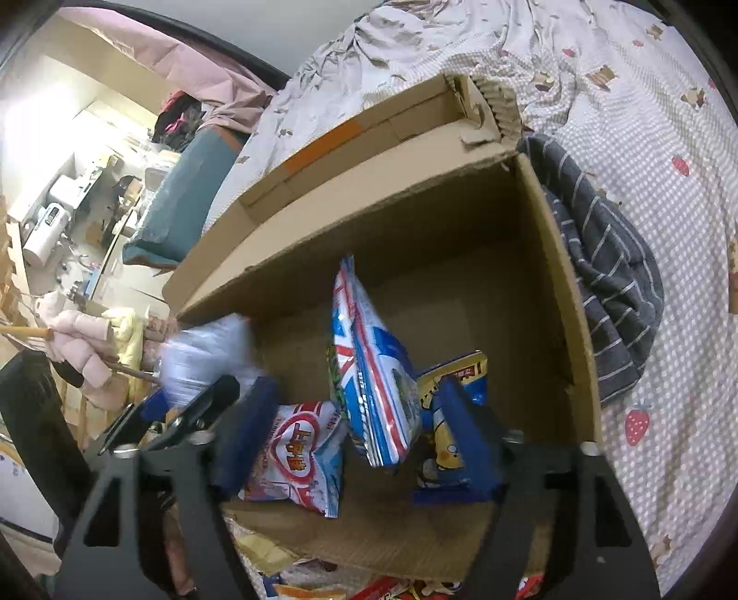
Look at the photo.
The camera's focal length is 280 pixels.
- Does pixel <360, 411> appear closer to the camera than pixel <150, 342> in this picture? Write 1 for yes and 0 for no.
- 1
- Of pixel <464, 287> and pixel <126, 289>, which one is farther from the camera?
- pixel <126, 289>
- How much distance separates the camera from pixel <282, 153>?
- 0.560 m
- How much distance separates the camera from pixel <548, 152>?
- 0.140 m
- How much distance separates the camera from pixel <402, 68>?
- 0.391 m
